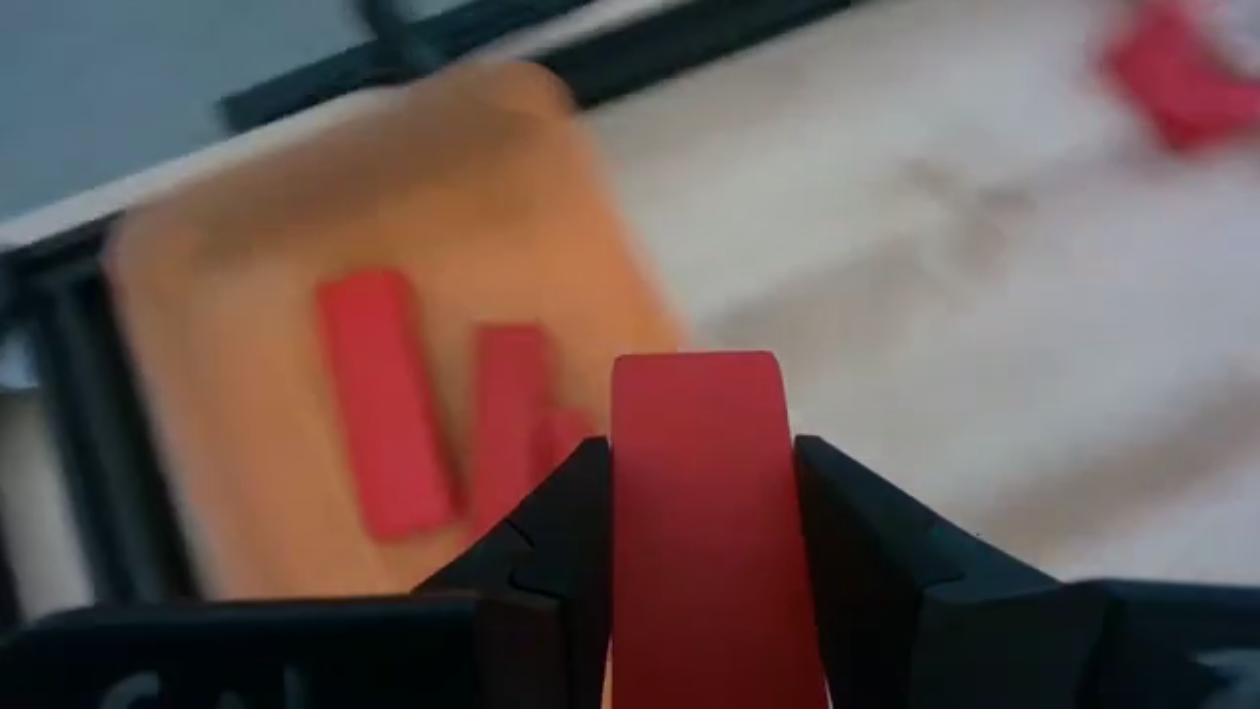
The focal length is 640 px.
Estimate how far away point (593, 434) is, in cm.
22.0
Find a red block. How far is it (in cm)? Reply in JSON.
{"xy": [715, 633], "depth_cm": 8.4}
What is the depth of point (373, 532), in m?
0.208
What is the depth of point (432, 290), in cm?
23.9
